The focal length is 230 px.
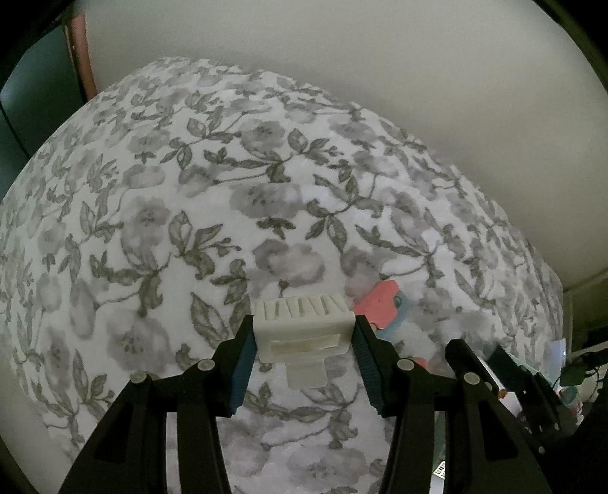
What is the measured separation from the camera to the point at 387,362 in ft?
0.252

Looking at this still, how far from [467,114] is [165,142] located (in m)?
0.495

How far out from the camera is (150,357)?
16.1cm

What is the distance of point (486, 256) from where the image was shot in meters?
0.273

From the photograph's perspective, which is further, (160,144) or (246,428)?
(160,144)

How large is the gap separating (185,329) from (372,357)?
0.162m

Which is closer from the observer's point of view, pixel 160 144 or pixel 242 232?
pixel 242 232

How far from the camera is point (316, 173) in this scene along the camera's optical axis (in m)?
0.265

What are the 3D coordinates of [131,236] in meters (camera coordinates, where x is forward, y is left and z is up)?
(0.196, 0.179, 0.026)

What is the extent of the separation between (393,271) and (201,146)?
27.6cm

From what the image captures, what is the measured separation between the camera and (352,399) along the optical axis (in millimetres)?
181

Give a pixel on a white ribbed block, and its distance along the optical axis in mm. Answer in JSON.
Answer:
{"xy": [302, 329], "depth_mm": 105}

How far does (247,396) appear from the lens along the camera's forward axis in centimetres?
16.8

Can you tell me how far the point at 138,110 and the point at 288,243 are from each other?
1.238ft

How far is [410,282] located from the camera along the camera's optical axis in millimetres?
232

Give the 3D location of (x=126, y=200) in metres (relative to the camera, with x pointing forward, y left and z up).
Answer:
(0.208, 0.205, 0.071)

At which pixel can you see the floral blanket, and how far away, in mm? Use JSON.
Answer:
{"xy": [160, 213], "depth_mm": 210}

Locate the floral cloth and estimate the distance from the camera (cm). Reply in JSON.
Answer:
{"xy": [266, 213], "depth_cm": 23.2}

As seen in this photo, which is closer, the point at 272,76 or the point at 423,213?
the point at 423,213

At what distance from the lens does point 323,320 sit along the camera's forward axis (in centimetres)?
10.7
